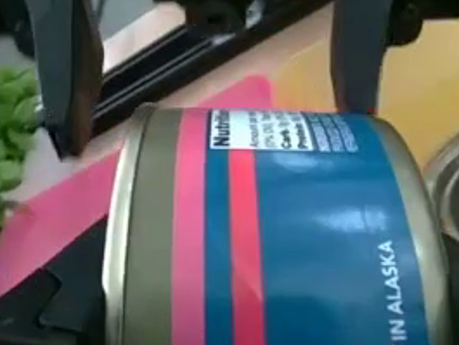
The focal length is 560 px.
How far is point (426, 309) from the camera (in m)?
0.07
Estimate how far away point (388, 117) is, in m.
0.36
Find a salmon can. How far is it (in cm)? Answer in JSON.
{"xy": [276, 276], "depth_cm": 7.2}
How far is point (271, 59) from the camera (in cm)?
47.7
